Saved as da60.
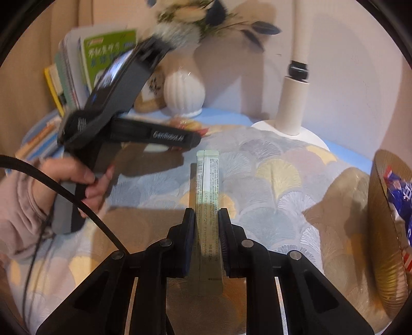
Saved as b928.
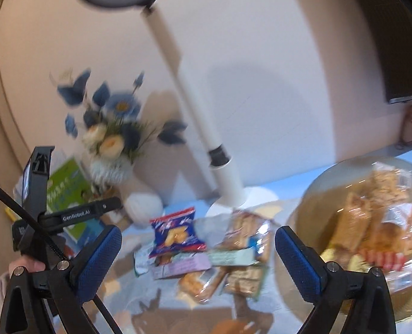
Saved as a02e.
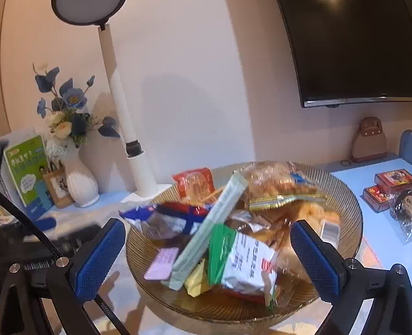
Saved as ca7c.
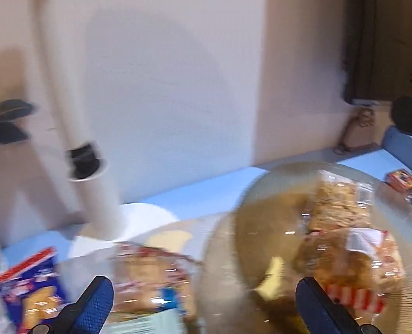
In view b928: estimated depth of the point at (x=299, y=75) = 29cm.
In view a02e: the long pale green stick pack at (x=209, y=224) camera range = 18cm.
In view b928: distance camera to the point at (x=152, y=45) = 30cm.
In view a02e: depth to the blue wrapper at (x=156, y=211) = 17cm.
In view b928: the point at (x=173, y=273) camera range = 25cm.
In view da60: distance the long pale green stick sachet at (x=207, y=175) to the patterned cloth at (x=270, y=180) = 8cm.
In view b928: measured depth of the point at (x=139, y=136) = 35cm.
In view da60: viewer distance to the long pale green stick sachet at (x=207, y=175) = 15cm.
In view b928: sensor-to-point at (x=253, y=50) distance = 28cm.
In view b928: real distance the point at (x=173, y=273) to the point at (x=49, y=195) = 37cm.
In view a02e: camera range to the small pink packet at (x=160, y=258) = 18cm.
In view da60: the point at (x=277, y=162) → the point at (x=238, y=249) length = 14cm.
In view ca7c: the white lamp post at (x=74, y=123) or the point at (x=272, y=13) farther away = The point at (x=272, y=13).
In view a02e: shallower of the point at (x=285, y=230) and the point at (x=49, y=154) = The point at (x=285, y=230).
